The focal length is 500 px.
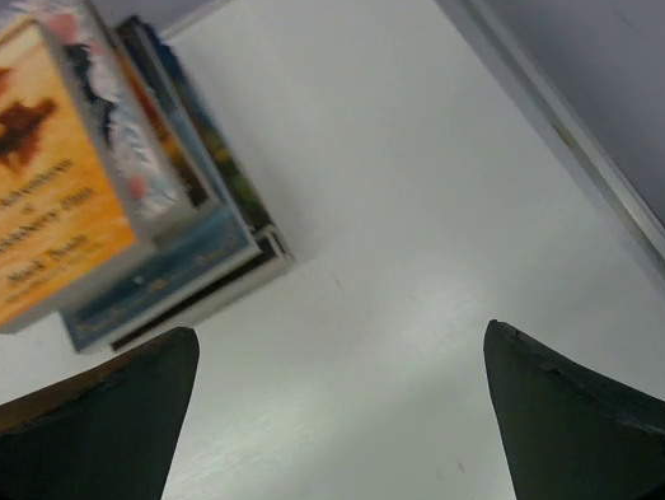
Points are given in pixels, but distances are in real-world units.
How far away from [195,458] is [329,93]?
1.038 feet

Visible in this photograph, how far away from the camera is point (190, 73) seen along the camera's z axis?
0.468 metres

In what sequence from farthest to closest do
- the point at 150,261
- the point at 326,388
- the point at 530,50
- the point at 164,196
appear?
the point at 530,50, the point at 326,388, the point at 150,261, the point at 164,196

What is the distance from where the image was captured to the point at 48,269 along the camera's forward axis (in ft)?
0.942

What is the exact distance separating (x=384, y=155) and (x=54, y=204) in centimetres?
23.9

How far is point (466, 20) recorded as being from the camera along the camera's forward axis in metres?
0.430

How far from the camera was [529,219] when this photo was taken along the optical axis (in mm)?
380

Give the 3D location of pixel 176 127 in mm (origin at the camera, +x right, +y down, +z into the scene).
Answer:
(-106, -82, 349)

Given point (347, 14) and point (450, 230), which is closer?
point (450, 230)

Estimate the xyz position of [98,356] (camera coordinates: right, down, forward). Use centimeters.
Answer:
(-19.3, 8.8, 41.8)

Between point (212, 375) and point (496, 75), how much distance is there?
0.334 m

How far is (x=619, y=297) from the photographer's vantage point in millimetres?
354

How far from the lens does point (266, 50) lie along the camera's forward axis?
1.502ft

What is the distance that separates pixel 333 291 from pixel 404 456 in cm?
13.3

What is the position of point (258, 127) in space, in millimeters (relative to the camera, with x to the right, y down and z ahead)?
(-63, -105, 441)

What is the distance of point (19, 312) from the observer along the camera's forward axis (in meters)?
0.291

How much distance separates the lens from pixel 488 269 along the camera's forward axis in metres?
0.376

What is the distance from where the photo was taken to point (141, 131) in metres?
0.311

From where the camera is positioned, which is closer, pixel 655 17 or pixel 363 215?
pixel 655 17

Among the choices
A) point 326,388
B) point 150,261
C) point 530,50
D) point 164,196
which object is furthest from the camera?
point 530,50

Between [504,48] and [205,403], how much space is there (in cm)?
38.1

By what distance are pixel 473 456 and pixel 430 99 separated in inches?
11.04

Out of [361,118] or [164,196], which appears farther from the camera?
[361,118]
